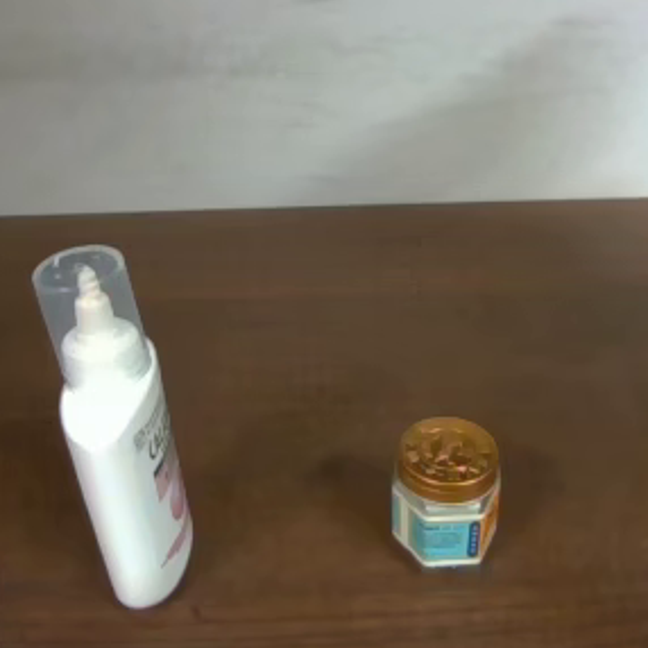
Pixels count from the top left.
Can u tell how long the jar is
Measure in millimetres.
59
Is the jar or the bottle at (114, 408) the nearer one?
bottle
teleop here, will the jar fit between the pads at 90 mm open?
Yes
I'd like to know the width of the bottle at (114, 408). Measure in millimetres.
33
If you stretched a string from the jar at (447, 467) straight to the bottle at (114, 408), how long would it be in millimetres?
125
